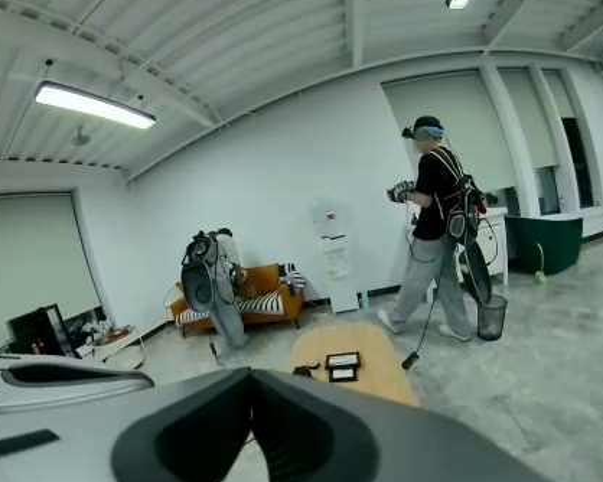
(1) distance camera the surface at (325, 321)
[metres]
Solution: 2.26 m
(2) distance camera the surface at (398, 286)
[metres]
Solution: 2.56 m
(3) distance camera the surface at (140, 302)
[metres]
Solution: 2.66 m
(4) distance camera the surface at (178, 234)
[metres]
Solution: 2.89 m
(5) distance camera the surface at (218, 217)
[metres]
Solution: 2.78 m
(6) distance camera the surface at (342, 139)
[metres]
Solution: 2.50 m
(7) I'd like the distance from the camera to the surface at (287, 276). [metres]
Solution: 2.36 m
